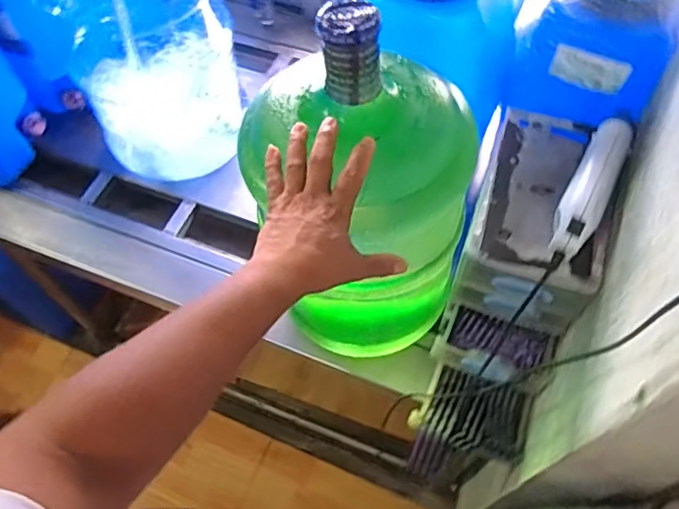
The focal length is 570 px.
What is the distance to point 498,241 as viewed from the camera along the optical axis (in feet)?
2.124

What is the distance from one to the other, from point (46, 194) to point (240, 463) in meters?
0.784

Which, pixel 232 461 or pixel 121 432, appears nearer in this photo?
pixel 121 432

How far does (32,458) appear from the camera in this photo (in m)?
0.325

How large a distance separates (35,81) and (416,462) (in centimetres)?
91.3

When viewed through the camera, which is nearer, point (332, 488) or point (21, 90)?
point (21, 90)

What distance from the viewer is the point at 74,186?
3.769ft

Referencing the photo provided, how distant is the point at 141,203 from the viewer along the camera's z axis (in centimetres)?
107.0

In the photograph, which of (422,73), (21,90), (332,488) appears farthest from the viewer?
(332,488)

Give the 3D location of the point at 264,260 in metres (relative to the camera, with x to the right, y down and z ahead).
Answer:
(-0.063, 0.005, 0.480)

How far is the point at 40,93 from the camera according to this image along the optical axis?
1043 mm

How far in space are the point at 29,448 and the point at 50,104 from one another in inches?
35.97

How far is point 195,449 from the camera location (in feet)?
4.673

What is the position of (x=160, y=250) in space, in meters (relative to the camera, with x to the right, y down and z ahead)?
(-0.316, -0.007, 1.006)

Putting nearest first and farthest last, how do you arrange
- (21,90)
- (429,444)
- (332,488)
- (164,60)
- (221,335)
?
1. (221,335)
2. (429,444)
3. (164,60)
4. (21,90)
5. (332,488)

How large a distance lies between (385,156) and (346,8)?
0.442ft

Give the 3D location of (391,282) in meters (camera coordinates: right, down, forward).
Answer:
(0.058, 0.031, 0.638)

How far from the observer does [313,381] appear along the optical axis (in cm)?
152.0

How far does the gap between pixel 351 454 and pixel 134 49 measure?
41.92 inches

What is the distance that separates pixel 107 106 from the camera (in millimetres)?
931

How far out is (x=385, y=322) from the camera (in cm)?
78.3

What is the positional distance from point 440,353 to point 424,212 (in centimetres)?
27.1

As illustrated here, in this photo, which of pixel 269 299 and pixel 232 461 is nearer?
pixel 269 299
